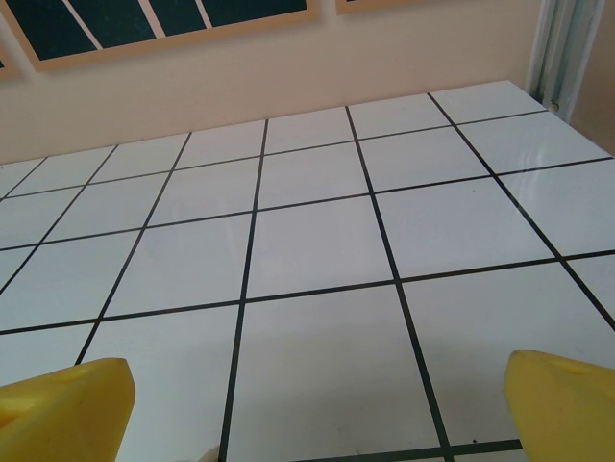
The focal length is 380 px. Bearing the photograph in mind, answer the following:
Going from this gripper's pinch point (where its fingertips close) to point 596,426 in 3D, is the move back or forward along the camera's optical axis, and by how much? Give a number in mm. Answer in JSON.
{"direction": "back", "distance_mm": 29}

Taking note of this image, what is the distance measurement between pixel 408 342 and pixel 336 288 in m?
0.058

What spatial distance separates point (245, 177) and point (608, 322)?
0.977 feet

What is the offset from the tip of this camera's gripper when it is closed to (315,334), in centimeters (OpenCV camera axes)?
(0.3, 2.3, 12.5)

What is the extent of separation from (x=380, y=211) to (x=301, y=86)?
234 mm

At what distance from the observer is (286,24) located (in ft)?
1.359

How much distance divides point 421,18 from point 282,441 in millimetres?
432

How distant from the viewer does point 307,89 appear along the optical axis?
0.459m

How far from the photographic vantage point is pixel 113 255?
0.308 m

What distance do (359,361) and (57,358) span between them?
187 mm

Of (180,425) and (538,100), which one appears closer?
(180,425)

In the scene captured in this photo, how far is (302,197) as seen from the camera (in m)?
0.329

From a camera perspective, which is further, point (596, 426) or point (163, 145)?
point (163, 145)

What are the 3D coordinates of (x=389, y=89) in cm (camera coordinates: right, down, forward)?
(10.1, -17.7, 46.2)

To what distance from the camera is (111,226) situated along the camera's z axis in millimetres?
343

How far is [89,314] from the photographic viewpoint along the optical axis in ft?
0.854

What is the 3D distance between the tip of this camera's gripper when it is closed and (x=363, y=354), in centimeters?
11.8

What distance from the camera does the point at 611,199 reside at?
265mm

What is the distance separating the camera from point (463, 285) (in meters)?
0.228

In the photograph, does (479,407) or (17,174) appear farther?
(17,174)

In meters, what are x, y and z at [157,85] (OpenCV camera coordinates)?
(-0.179, -0.178, 0.450)

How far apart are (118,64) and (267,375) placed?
1.337 ft

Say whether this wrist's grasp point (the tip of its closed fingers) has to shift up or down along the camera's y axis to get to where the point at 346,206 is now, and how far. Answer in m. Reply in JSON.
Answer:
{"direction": "up", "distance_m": 0.058}

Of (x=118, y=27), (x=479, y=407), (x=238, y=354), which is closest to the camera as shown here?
(x=479, y=407)

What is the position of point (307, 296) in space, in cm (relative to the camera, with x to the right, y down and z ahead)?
(0.0, 3.9, 24.1)

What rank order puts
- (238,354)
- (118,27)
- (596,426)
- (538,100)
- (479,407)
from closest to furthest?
(596,426)
(479,407)
(238,354)
(118,27)
(538,100)

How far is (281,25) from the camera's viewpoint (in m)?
0.415
